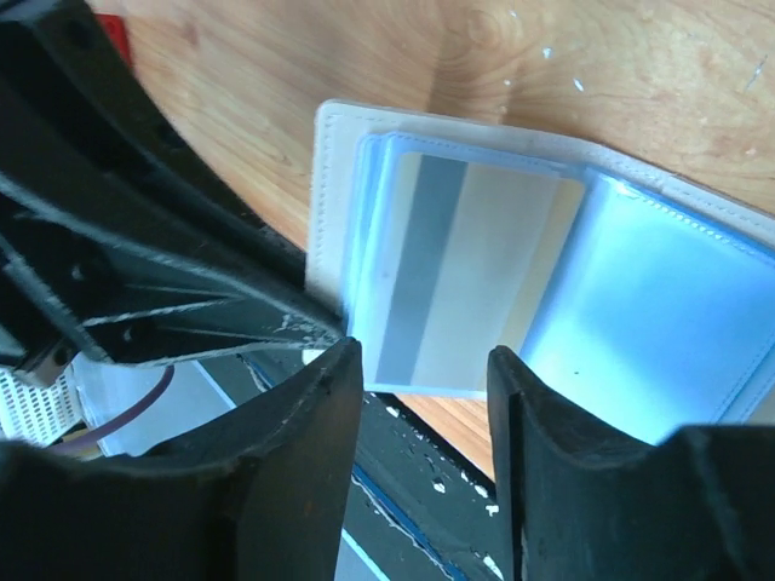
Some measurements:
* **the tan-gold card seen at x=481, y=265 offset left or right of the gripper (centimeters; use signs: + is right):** 1.7
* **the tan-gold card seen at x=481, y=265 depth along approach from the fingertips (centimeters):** 2.6
